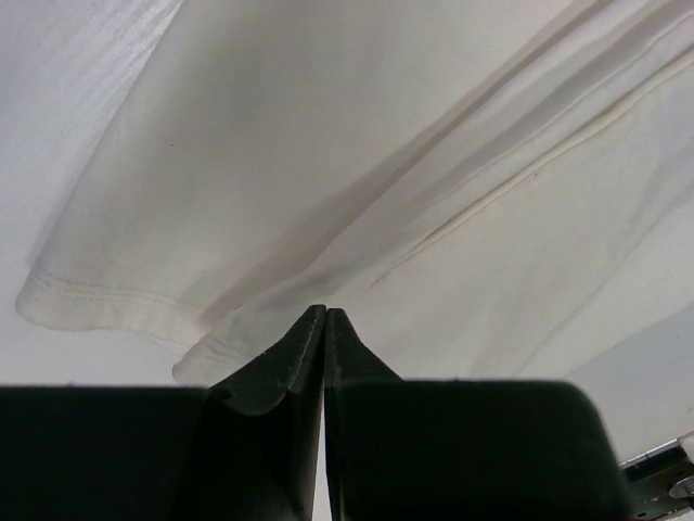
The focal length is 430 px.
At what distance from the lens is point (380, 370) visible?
0.088 meters

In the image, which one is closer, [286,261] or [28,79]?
[28,79]

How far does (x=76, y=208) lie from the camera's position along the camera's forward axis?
149 millimetres

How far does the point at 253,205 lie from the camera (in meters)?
0.155

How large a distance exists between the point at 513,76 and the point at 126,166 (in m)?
0.133

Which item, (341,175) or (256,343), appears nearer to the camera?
(341,175)

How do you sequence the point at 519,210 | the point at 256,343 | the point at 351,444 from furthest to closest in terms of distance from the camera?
the point at 256,343 → the point at 519,210 → the point at 351,444

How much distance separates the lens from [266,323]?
17.9 centimetres

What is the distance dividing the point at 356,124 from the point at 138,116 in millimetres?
71

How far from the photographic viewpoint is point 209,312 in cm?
17.8

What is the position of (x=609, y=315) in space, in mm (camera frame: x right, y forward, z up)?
(128, 201, -23)

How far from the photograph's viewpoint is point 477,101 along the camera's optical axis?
141 millimetres

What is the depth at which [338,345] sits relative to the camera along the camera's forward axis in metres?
0.103

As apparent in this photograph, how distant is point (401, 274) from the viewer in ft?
0.568

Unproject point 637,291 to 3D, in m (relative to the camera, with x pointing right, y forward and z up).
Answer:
(0.136, 0.194, -0.011)

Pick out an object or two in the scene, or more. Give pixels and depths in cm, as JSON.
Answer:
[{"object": "cream cloth", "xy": [325, 163], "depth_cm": 14.9}]

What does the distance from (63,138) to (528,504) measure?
0.161 m

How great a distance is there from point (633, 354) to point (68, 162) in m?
0.270
